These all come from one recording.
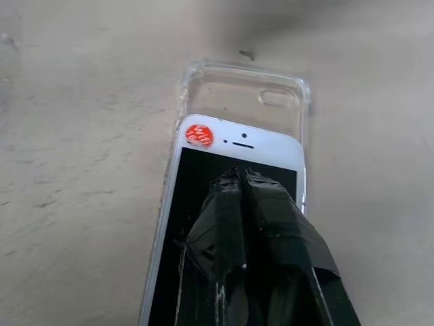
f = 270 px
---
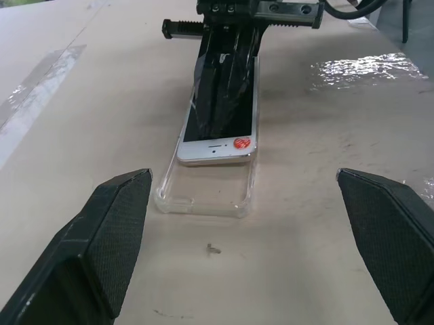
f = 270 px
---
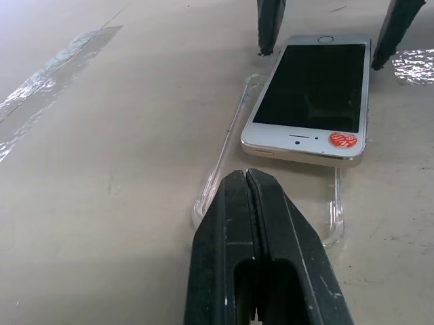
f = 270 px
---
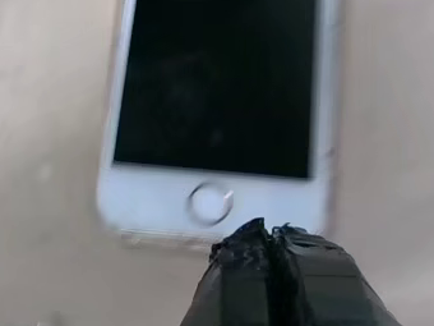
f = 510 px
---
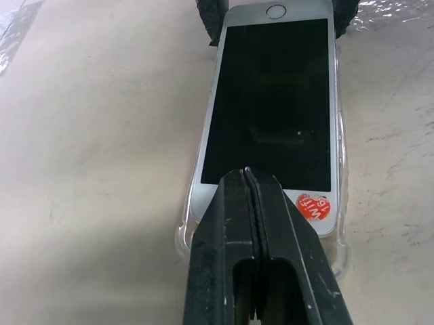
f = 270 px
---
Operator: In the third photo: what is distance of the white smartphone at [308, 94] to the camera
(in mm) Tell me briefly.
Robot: About 144 mm.
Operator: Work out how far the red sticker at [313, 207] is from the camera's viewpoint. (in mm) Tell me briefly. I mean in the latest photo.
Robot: Maybe 93 mm.
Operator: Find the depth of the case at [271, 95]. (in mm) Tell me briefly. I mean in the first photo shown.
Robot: Depth: 121 mm.
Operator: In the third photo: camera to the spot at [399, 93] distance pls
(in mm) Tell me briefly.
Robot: Looks like 154 mm.
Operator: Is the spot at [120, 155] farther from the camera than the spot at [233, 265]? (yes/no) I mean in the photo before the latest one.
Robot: yes
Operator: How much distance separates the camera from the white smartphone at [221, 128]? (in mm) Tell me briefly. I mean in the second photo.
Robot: About 177 mm from the camera.
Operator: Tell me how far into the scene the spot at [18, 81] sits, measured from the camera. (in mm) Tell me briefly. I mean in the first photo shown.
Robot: Roughly 113 mm from the viewpoint.
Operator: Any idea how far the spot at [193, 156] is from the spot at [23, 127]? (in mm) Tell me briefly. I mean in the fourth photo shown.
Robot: It's about 49 mm.
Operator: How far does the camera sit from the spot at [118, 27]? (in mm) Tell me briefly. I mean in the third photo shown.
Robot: Looks like 294 mm.
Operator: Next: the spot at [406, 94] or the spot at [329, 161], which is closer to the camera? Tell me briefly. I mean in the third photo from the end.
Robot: It looks like the spot at [329, 161] is nearer.
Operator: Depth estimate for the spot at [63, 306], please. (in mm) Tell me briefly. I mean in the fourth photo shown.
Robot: Approximately 129 mm.
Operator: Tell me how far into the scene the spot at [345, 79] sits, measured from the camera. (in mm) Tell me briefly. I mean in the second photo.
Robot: Close to 217 mm.
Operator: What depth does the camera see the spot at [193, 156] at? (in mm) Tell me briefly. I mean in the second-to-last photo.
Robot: 132 mm or so.
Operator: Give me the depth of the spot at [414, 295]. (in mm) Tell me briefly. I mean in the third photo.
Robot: I'd say 85 mm.
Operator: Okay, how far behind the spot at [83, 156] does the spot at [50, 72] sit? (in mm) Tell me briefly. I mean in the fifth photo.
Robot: Estimated 43 mm.
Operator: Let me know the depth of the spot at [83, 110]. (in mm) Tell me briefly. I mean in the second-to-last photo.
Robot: Looks like 142 mm.
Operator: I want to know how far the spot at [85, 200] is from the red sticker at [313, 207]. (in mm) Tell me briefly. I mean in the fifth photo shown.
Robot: About 102 mm apart.
